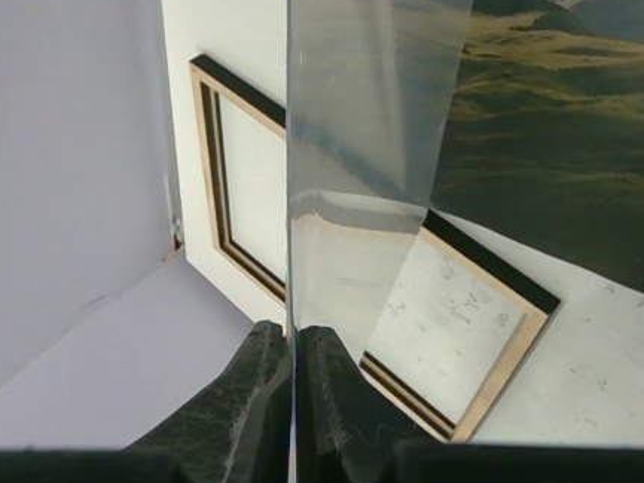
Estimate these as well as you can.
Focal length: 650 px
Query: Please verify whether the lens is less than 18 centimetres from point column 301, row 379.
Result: Yep
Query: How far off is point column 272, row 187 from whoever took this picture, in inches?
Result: 29.9 inches
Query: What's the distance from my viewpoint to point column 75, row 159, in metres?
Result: 0.812 metres
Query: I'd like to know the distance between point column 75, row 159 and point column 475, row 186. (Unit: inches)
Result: 20.9 inches
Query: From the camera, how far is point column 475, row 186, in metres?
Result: 0.516 metres
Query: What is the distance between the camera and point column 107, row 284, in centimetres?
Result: 107.0 centimetres
